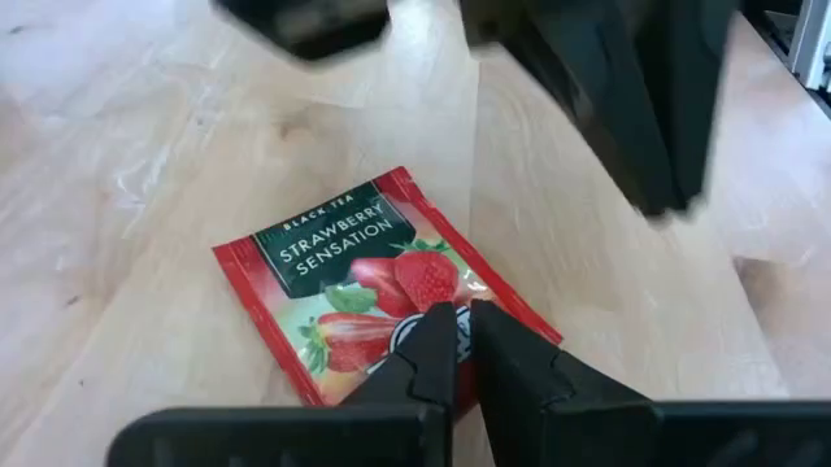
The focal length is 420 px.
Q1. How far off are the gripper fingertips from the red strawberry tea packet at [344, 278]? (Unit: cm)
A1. 3.3 cm

